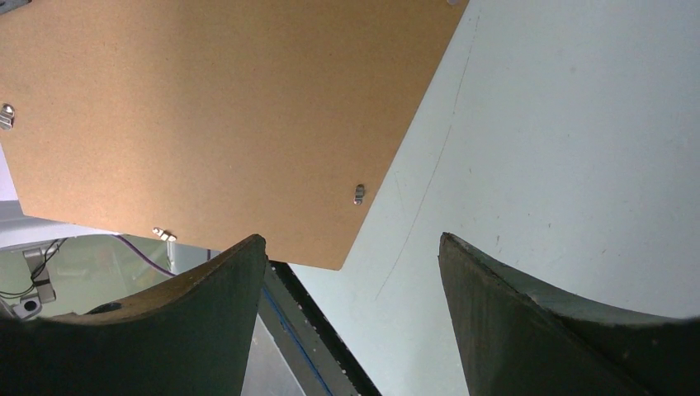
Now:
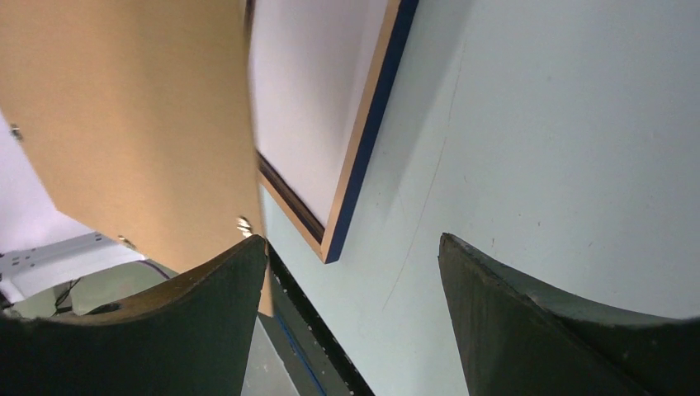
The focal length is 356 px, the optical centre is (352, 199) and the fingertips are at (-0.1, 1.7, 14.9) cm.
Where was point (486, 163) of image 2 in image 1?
[494, 157]
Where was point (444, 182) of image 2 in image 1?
[447, 173]
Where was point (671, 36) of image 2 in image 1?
out of view
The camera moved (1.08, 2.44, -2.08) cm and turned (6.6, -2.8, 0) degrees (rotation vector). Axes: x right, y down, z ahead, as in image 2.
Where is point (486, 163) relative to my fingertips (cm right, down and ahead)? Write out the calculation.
Same point in image 1: (494, 157)
Lens distortion: small
With the camera's turn undone = (494, 157) rotated by (-6.6, 2.8, 0) degrees = (514, 198)
Shift in y = 198 - 163 = 35 px
Pixels from centre = 198 - 199 = -1 px
Depth = (focal length · move down - pixels from centre · move ahead) / shift = (356 · 2.44 - (-1) · (-2.08)) / 35 = (868.64 - 2.08) / 35 = 866.56 / 35 = 24.8 cm
Right of the camera = (x - centre x) · depth / focal length = (486 - 352) · 24.8 / 356 = 9.3 cm
Down from the camera = (y - centre y) · depth / focal length = (163 - 199) · 24.8 / 356 = -2.5 cm
Offset = (right, down, depth) - fingertips = (9.3, -2.5, 24.8) - (-0.1, 1.7, 14.9) = (9.4, -4.2, 9.9) cm
Between the fingers? no
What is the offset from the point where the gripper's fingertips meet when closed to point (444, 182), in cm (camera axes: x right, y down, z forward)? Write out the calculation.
Same point in image 1: (447, 173)
Lens distortion: small
With the camera's turn undone = (447, 173) rotated by (-6.6, 2.8, 0) degrees = (466, 214)
Shift in y = 214 - 182 = 32 px
Pixels from centre = 214 - 199 = 15 px
Depth = (focal length · move down - pixels from centre · move ahead) / shift = (356 · 2.44 - 15 · (-2.08)) / 32 = (868.64 - (-31.2)) / 32 = 899.84 / 32 = 28.1 cm
Right of the camera = (x - centre x) · depth / focal length = (444 - 352) · 28.1 / 356 = 7.3 cm
Down from the camera = (y - centre y) · depth / focal length = (182 - 199) · 28.1 / 356 = -1.3 cm
Offset = (right, down, depth) - fingertips = (7.3, -1.3, 28.1) - (-0.1, 1.7, 14.9) = (7.4, -3.0, 13.2) cm
Between the fingers? no
